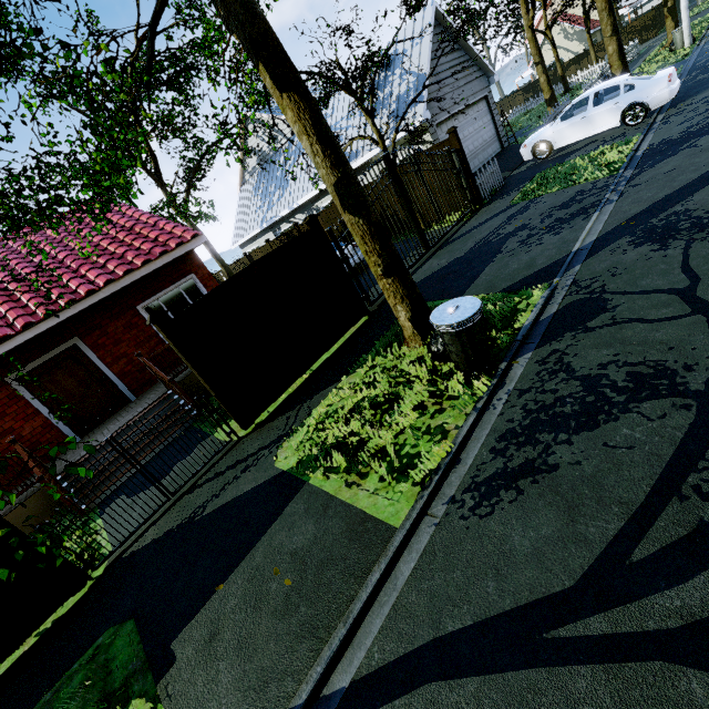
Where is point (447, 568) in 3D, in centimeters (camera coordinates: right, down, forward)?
(77, 178, 294)

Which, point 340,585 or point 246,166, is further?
point 246,166

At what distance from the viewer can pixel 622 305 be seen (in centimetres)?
453

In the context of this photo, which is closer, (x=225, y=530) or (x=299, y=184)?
(x=225, y=530)

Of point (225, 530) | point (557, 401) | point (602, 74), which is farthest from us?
point (602, 74)

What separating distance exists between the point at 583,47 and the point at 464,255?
165 ft

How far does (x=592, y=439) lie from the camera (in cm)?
322

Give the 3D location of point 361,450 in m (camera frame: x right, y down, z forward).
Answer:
(0.10, 1.26, 4.68)

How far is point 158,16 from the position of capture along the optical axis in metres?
5.45

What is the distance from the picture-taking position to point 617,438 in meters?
3.11

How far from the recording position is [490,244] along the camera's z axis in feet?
28.4

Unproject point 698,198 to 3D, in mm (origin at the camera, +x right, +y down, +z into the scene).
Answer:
(5553, -2513, 5723)

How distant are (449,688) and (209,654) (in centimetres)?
230

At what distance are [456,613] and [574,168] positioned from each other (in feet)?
38.3

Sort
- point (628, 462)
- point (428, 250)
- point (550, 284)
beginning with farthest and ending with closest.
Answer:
point (428, 250), point (550, 284), point (628, 462)

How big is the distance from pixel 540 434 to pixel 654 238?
13.7ft

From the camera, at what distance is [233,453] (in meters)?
6.32

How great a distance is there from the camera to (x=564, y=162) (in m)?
11.5

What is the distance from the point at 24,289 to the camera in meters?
9.39

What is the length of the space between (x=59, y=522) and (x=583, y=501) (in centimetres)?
652

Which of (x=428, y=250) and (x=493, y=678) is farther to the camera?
(x=428, y=250)

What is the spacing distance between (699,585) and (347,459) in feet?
11.0

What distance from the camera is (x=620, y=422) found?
3215 millimetres
